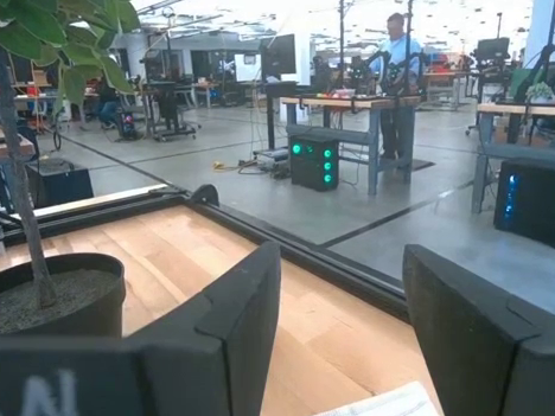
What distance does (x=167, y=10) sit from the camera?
177.77 inches

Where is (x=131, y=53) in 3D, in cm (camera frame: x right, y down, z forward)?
(-176.0, -186.9, 473.5)

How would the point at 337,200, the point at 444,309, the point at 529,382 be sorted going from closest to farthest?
the point at 529,382 → the point at 444,309 → the point at 337,200

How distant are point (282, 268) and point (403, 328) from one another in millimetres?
199

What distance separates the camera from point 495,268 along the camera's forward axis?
6.309 feet

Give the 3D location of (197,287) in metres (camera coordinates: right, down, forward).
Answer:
(-0.105, 0.105, 0.517)

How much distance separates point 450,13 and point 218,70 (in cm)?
281.8

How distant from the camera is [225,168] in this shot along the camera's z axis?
3935mm

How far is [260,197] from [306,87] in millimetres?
996

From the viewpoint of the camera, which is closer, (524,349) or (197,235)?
(524,349)

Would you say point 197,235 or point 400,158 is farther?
point 400,158

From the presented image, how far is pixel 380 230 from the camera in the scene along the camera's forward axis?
7.976 ft

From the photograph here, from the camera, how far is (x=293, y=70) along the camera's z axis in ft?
10.345

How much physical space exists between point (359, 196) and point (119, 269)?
2.804 m

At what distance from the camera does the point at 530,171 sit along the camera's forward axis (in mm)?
2156

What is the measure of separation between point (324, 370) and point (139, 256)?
0.373m

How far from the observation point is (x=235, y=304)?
70 millimetres

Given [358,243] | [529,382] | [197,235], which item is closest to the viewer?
[529,382]

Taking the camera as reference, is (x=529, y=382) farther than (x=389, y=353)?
No

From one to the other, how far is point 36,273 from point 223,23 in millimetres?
4732

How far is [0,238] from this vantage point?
2.140 ft

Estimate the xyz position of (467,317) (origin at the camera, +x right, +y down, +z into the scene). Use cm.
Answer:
(3.6, 2.1, 6.9)

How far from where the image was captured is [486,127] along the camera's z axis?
2443 mm
